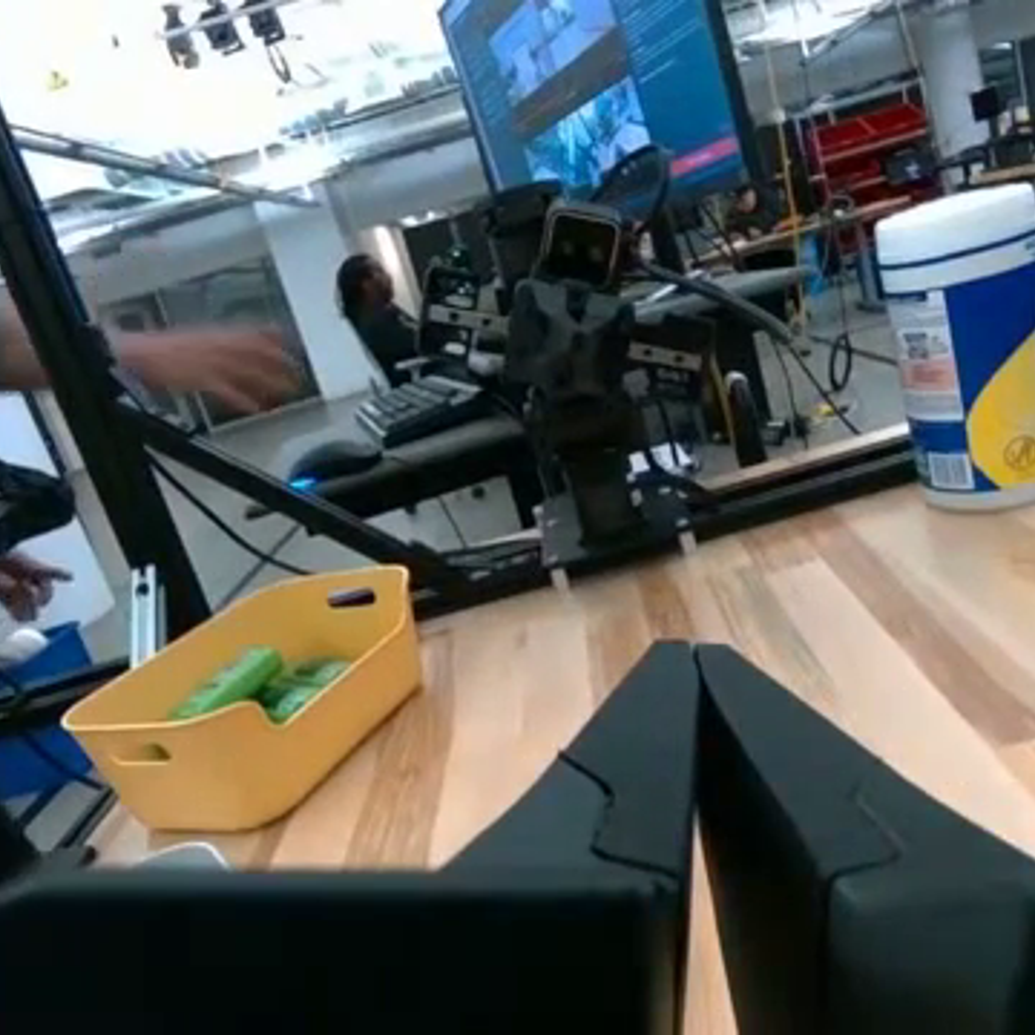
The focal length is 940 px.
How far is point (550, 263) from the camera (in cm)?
59.7
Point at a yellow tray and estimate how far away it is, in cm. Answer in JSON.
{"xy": [217, 771], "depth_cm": 49.8}
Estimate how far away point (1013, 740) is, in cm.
41.1
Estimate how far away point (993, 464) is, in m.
0.644
